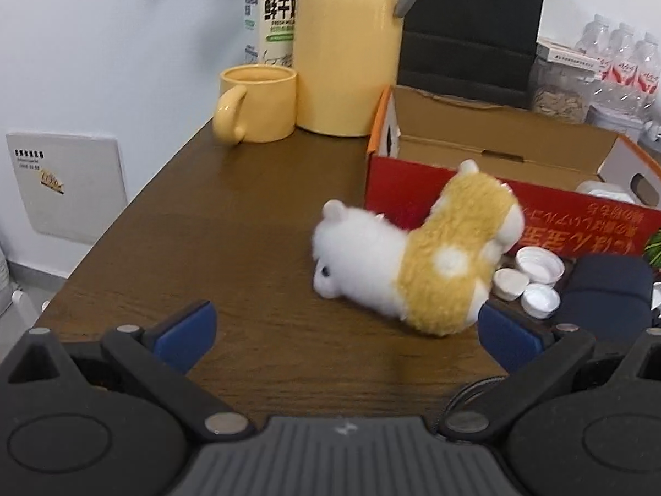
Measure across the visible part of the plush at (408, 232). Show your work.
Actual span ≈ 11.3 cm
Opposite edges: (326, 203), (497, 264)
Span in pixels = sqrt((497 - 326)^2 + (264 - 203)^2) = 182 px
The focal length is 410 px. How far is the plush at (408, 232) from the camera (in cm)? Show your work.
Distance = focal length * actual span / span in pixels = 410 * 11.3 / 182 = 25.5 cm
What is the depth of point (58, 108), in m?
0.804
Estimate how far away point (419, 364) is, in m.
0.232
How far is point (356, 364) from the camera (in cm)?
23.0
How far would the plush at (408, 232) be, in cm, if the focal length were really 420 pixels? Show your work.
Distance = focal length * actual span / span in pixels = 420 * 11.3 / 182 = 26.1 cm
